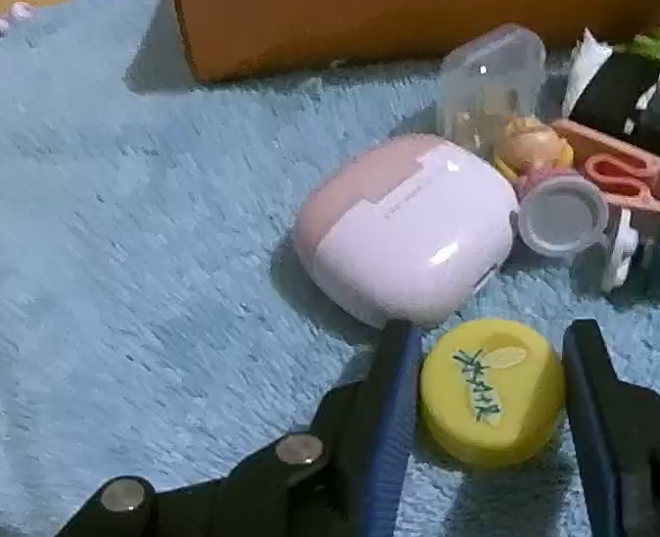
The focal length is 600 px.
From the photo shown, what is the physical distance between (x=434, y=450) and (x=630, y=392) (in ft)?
0.156

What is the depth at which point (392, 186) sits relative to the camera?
5.39 inches

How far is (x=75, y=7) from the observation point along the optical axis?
26.7 centimetres

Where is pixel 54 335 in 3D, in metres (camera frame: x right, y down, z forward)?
(-0.076, 0.020, 0.152)

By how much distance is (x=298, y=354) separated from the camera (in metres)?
0.141

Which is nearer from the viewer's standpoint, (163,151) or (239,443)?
(239,443)

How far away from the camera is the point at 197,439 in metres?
0.130

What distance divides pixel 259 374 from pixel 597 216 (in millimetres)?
89

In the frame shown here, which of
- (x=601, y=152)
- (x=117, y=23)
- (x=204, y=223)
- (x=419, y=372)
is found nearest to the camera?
(x=419, y=372)

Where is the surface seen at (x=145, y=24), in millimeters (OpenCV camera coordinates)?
(-87, -102, 245)

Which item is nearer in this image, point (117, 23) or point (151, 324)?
point (151, 324)

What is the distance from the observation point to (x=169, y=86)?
0.213m

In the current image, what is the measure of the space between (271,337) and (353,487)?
2.76 inches

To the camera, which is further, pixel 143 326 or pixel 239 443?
pixel 143 326

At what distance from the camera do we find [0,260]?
0.170 m

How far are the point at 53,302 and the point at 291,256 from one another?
7.1 centimetres

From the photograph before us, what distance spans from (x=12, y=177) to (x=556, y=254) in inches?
7.11

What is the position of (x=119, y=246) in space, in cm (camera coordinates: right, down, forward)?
(-6.2, -0.5, 16.8)

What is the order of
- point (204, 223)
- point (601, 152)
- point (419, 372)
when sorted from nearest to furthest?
point (419, 372), point (601, 152), point (204, 223)

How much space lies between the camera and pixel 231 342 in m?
0.145

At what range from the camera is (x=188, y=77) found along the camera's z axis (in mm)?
215

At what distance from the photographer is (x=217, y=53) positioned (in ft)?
0.604

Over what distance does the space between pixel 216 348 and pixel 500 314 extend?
0.069 metres
